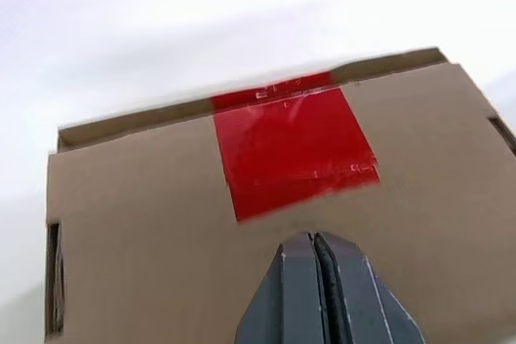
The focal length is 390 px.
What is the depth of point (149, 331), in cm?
9.5
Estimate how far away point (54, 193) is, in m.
0.118
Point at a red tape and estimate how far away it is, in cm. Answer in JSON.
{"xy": [292, 142], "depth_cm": 12.2}
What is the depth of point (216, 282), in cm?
10.0
